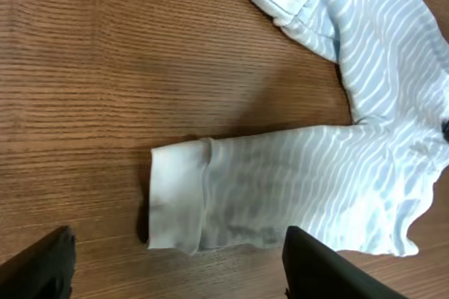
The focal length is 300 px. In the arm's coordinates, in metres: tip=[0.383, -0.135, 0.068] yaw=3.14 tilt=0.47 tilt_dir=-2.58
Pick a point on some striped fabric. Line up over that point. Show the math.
Striped fabric: at (336, 180)
Going straight down, the gripper lands at: (124, 167)
Offset right in the image: about 0.171 m
Offset up in the image: about -0.032 m
Image right, in the arm's axes = (cos(yaw), sin(yaw)) = (cos(3.14), sin(3.14)) = (-1.000, 0.002)
Image up, in the arm's axes = (-sin(yaw), cos(yaw)) = (-0.002, -1.000)
Move = offset right * image right + offset up * image up = 0.171 * (-1.000, 0.002) + (-0.032) * (-0.002, -1.000) = (-0.171, 0.032) m
Goal = tip + move = (0.383, -0.135) + (-0.171, 0.032) = (0.212, -0.103) m
Distance to move = sqrt((-0.171)^2 + 0.032^2) = 0.174 m
Lined up before the move (within 0.02 m)? 0.174 >= 0.02, so no
